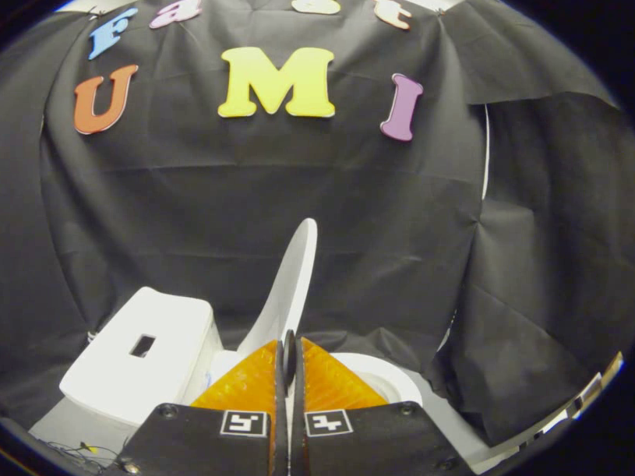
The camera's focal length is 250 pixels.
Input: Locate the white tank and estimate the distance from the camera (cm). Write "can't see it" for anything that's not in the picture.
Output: x=139, y=354, 30.0cm
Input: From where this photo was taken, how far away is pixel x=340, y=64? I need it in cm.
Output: Close to 66.3cm.
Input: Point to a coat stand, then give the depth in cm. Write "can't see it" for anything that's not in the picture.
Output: can't see it
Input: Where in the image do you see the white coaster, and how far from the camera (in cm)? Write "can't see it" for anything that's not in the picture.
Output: can't see it
